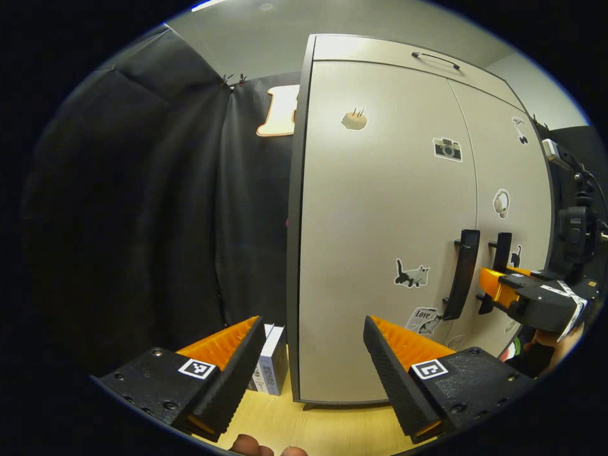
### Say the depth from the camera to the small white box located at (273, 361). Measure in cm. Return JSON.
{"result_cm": 38.9}

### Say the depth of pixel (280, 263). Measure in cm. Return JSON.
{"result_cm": 72.6}

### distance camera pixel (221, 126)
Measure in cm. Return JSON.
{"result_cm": 71.6}

